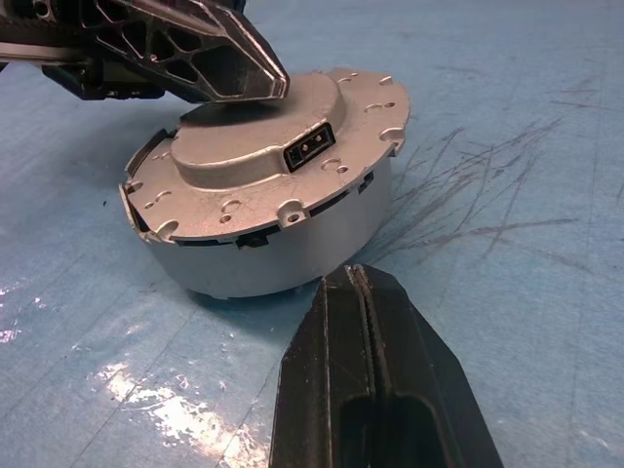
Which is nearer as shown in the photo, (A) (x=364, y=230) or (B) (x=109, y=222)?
(A) (x=364, y=230)

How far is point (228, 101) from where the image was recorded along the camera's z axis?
4.90 inches

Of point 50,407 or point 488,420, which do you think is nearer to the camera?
point 488,420

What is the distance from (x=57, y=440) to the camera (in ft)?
0.38

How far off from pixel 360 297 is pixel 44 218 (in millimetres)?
183

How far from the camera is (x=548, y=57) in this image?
211 millimetres

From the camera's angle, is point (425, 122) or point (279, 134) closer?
point (279, 134)

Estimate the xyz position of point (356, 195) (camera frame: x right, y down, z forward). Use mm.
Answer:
(13, -11, 102)

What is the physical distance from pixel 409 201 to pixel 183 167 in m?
0.09

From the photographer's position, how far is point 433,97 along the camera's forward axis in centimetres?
20.3

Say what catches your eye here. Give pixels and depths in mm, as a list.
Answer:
- motor housing (284,253): 103 mm
- lid (263,166): 104 mm

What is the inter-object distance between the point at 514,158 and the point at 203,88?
124mm

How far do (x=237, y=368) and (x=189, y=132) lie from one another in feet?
0.26

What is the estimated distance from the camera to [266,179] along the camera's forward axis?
10.6cm

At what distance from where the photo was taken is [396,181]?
0.527 ft

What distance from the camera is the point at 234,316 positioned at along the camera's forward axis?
13.4cm

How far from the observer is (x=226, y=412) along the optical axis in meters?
0.11

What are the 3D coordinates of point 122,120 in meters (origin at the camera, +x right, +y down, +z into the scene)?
(-0.124, -0.077, 0.254)
